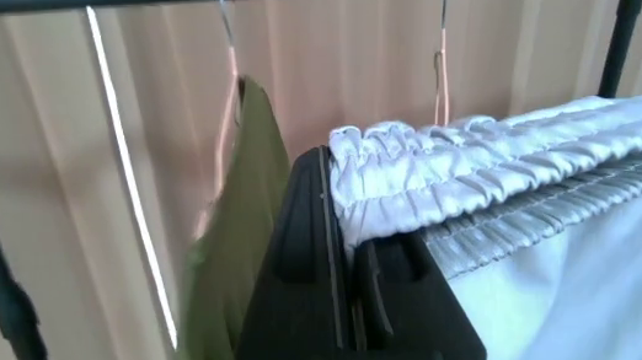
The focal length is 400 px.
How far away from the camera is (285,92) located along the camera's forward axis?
0.712 m

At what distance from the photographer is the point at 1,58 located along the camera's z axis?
1.896 feet

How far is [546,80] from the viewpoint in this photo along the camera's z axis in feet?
2.665

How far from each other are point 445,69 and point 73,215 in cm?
72.8

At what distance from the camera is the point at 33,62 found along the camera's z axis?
0.591 m

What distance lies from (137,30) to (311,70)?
11.51 inches

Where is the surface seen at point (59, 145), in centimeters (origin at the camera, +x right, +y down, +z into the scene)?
(-43.4, -5.7, 64.0)

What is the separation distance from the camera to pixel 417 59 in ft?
2.425

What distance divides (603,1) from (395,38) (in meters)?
0.411

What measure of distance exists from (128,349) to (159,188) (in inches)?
14.67

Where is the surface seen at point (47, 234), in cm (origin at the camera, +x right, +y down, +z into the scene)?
(-48.9, 9.7, 68.8)

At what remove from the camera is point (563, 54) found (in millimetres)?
796

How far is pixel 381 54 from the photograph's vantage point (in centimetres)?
72.2

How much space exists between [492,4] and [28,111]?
805mm

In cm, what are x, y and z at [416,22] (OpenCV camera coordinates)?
(16.7, -27.9, 71.2)

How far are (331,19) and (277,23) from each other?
94mm

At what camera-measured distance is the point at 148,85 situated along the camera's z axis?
2.133 ft

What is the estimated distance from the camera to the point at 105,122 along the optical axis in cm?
65.6
